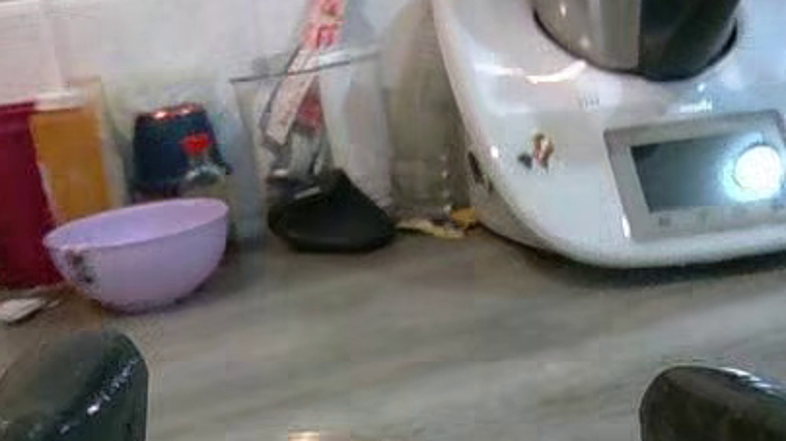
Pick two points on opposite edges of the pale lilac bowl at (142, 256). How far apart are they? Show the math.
Real span ~ 12.5 cm
Edge pixels: (64, 275), (227, 237)
Apparent span = sqrt((227 - 64)**2 + (275 - 237)**2) = 167 px
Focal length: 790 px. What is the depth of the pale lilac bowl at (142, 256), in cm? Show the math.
Distance = focal length * real span / apparent span = 790 * 12.5 / 167 = 59.1 cm
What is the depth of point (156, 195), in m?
0.704
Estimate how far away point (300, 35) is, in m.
0.740
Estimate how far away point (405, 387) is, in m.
0.417
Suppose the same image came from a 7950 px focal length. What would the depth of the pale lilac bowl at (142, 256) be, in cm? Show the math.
Distance = focal length * real span / apparent span = 7950 * 12.5 / 167 = 595.1 cm
